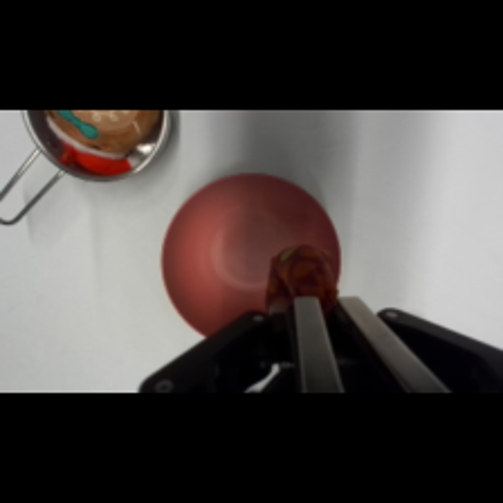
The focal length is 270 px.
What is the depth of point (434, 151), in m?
0.306
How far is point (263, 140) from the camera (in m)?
0.299
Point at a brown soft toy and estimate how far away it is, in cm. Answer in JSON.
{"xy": [102, 142], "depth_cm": 24.4}
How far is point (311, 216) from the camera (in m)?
0.279
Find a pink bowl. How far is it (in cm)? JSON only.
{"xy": [218, 250], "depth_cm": 31.7}
